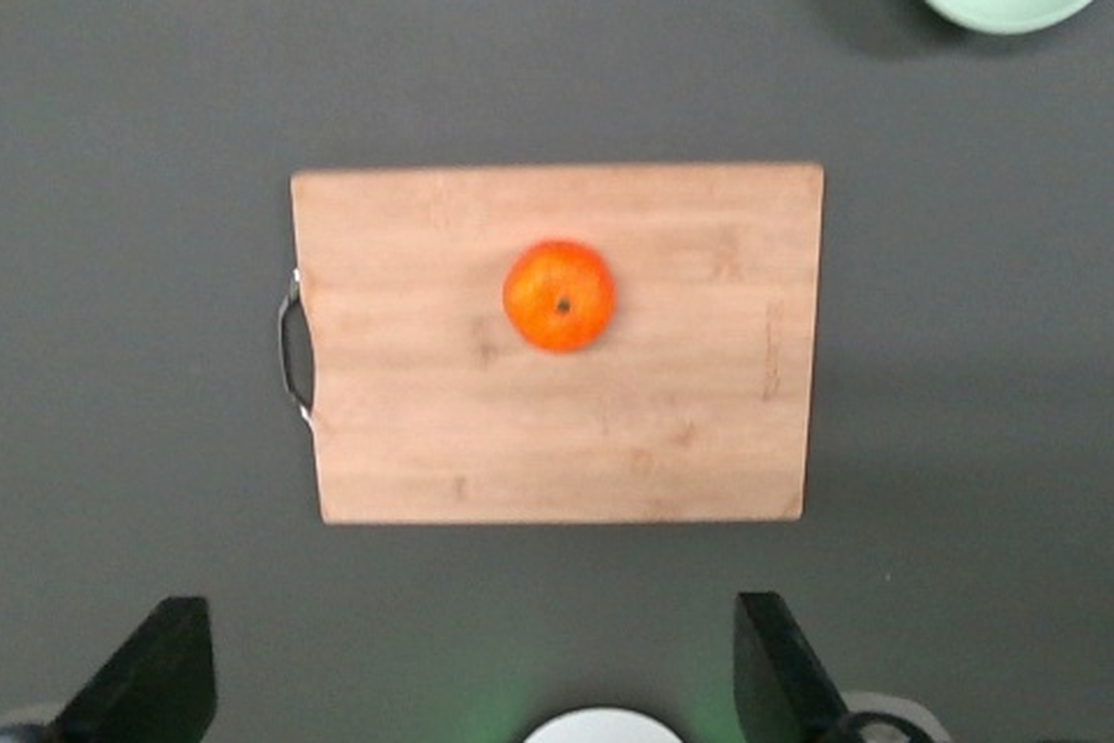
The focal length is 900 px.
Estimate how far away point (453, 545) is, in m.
0.63
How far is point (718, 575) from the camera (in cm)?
63.4
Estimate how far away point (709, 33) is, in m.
0.54
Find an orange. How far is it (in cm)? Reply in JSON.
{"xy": [559, 282], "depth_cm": 51.4}
